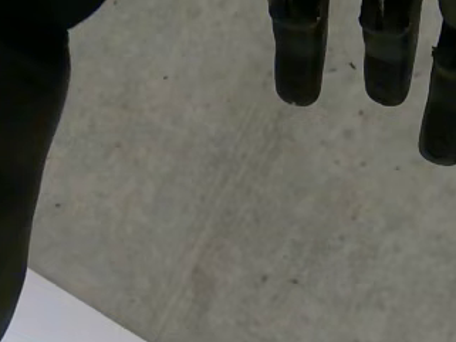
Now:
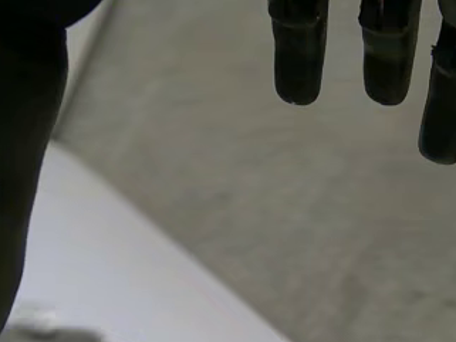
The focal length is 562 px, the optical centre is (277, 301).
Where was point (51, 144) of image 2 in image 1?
out of view
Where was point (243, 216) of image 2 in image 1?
[82, 221]
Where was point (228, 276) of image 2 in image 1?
[74, 284]
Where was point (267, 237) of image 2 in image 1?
[110, 240]
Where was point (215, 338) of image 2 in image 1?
out of view
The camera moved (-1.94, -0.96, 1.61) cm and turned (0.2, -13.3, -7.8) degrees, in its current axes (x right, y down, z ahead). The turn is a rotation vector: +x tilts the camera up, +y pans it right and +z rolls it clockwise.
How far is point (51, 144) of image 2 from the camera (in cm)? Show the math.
Same point in image 1: out of view, so can't triangulate
Depth ~ 92.7 cm
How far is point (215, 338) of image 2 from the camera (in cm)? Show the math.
Same point in image 1: out of view, so can't triangulate
Depth ~ 64.7 cm
